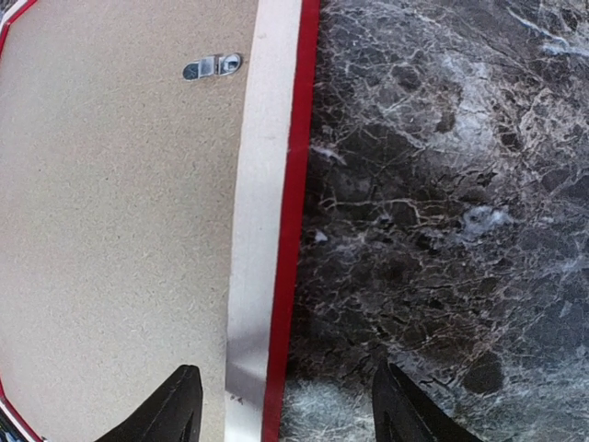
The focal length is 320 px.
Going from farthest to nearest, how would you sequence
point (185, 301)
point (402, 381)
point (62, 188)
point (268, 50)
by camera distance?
point (62, 188) > point (185, 301) > point (268, 50) > point (402, 381)

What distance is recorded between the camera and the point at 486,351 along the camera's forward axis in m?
0.087

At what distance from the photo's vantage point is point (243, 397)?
10.5 centimetres

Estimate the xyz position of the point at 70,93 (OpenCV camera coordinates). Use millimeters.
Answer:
(-121, -72, 138)

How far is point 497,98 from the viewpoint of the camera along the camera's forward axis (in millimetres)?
84

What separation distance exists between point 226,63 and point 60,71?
0.120 m

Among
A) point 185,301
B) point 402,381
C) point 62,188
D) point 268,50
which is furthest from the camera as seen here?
point 62,188

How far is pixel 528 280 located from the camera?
3.24 inches

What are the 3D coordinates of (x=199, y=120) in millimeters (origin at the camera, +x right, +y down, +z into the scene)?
(-33, -39, 114)

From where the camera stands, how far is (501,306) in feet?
0.281

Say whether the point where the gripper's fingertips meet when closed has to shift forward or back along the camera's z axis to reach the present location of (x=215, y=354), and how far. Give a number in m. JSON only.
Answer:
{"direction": "forward", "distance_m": 0.021}

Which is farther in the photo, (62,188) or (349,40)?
(62,188)

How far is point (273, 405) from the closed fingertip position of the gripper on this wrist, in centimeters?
2.4

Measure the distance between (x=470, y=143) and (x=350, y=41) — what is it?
0.181 feet

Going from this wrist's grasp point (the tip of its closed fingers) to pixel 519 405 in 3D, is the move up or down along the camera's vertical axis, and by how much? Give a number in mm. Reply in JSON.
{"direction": "down", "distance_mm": 17}

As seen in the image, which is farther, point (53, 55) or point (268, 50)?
point (53, 55)

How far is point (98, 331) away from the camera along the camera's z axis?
0.137 meters

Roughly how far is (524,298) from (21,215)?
26.2cm

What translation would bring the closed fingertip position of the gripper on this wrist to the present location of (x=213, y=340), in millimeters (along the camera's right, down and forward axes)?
(-28, -6, 21)

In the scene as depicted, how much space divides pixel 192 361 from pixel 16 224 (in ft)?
0.513

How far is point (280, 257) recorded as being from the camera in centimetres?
9.8

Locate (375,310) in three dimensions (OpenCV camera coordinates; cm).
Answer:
(3.0, 3.0, 10.1)

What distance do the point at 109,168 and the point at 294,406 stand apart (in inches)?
5.14

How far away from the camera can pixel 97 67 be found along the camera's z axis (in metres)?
0.132

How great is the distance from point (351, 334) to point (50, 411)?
0.251 metres

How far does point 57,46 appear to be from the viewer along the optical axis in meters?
0.142

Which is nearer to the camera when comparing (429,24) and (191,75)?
(429,24)
